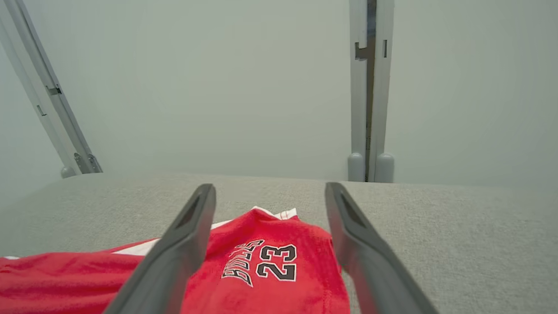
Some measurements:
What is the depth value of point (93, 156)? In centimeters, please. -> 103.9 cm.
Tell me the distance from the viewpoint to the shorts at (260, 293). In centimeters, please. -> 19.8 cm.
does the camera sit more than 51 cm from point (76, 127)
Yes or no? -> Yes.
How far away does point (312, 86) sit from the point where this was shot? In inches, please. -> 27.0 in.
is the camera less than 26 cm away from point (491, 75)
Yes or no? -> No.
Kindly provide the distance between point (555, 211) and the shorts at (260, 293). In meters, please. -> 0.306 m.
